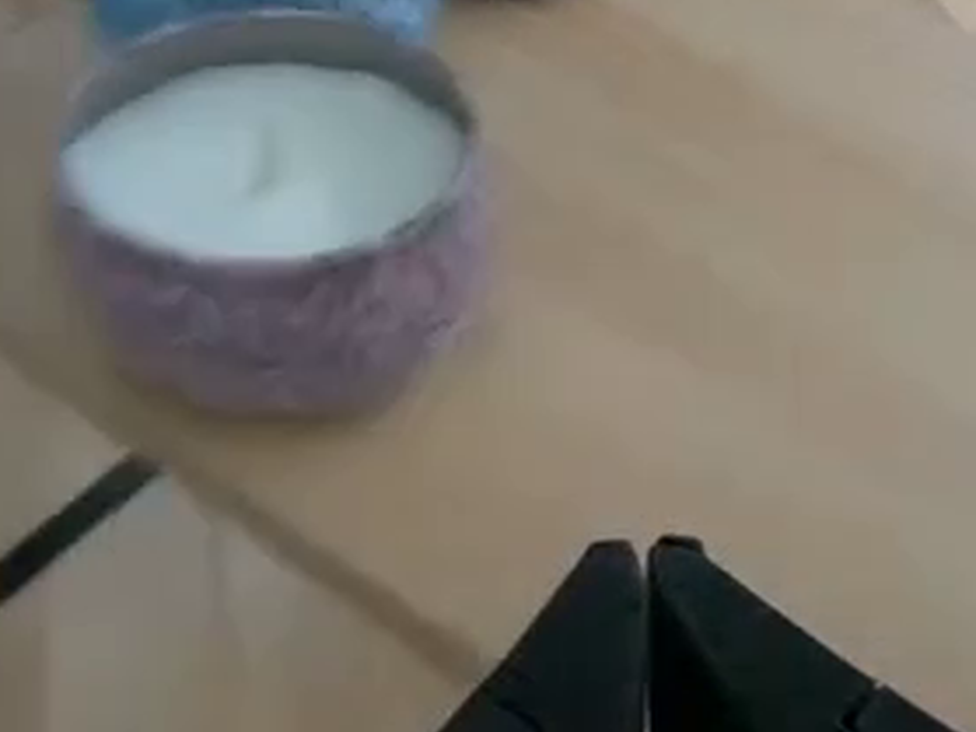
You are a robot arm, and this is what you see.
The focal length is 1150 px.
open gripper how much for the tea-light cup at (271, 204)? Measure in centimeters. A rough figure will do. Leave out the unit.
6
Estimate the bowl at (295, 334)'s real width, not how big it looks in the image. Measure in centimeters. A rough figure will do. Leave out the unit.
6
At what distance from the camera does the bowl at (295, 334) appear? Measure in centimeters. A rough figure will do. Leave out the unit.
15
